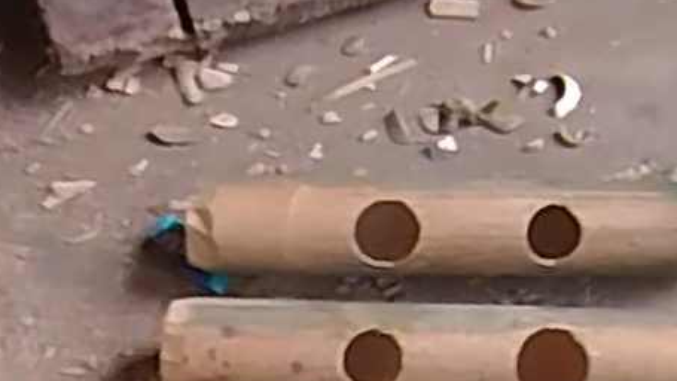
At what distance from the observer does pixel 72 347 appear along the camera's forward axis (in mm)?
547

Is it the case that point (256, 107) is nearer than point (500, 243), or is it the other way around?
point (500, 243)

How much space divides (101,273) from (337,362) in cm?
14.6

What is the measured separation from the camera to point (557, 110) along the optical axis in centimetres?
61.4

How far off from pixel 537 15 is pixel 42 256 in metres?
0.318

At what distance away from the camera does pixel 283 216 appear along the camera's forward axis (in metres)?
0.525

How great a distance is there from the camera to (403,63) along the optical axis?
63.6cm

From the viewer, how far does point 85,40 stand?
1.968 feet

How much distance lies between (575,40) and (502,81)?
5.7 cm

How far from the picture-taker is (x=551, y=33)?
64.9 cm

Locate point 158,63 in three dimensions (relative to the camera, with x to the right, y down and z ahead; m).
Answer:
(-0.104, -0.074, 0.641)

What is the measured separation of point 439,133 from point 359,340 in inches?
6.16

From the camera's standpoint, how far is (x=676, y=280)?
54.4 cm

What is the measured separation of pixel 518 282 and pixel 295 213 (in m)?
0.120

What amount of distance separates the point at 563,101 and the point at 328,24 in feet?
0.482

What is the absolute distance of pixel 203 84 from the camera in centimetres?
63.5

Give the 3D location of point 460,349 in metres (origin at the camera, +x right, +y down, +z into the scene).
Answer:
(0.055, 0.072, 0.493)

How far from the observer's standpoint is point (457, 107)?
24.05 inches

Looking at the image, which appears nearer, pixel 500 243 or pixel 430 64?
pixel 500 243

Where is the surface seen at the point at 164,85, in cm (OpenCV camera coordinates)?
(-10.0, -6.1, 63.6)
